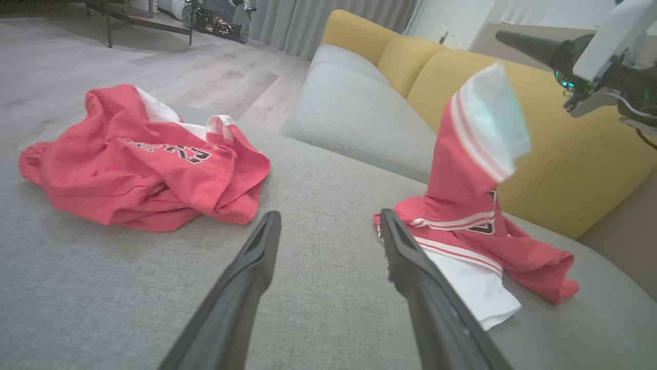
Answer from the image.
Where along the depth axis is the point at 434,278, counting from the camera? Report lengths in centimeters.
7 cm.
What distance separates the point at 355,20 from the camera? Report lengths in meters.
2.45 m.
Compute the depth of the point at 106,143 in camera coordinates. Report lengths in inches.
9 in.
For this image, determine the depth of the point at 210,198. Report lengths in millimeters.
206 mm.
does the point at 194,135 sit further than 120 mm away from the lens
Yes.
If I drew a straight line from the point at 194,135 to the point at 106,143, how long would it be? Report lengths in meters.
0.08 m.
